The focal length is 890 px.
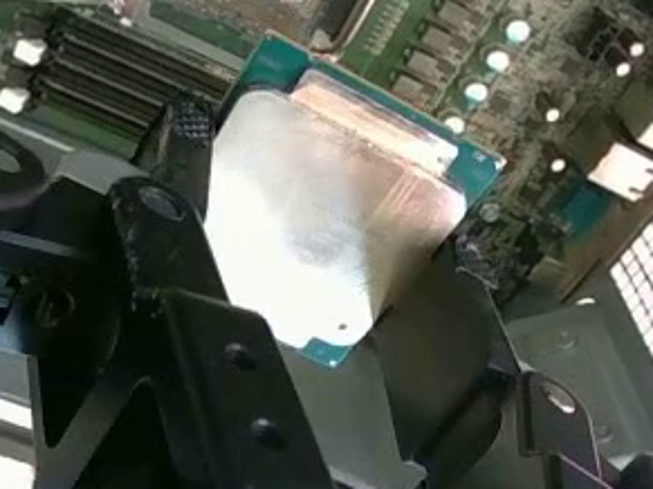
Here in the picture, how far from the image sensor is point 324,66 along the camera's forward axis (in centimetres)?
14.5

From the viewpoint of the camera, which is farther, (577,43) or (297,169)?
(577,43)

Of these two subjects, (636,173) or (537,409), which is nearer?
(537,409)

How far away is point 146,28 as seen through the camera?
0.314m

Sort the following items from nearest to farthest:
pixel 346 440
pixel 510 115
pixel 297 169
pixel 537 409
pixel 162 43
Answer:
pixel 537 409 → pixel 297 169 → pixel 346 440 → pixel 162 43 → pixel 510 115

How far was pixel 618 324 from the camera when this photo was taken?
323 millimetres

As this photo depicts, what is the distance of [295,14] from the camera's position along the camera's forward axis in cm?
31.3

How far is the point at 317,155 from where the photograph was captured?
141 millimetres

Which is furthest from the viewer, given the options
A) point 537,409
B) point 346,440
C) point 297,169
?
point 346,440

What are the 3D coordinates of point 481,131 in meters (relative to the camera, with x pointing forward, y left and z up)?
(0.346, -0.058, 0.043)

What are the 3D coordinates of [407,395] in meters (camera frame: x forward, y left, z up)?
(0.138, -0.012, -0.023)

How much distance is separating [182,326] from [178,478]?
0.015m

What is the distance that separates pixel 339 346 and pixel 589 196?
225 millimetres

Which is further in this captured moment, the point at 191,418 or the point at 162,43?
the point at 162,43

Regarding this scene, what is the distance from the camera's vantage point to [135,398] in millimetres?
86

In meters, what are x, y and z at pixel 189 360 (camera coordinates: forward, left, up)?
(0.081, 0.013, -0.011)

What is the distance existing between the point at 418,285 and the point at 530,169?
0.218 metres

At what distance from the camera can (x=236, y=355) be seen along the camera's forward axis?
0.279 feet

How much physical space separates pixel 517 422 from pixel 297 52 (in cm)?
6.8

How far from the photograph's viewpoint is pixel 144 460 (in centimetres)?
8.0

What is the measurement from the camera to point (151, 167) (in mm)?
125

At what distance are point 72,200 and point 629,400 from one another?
0.234 m

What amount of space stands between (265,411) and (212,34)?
256mm
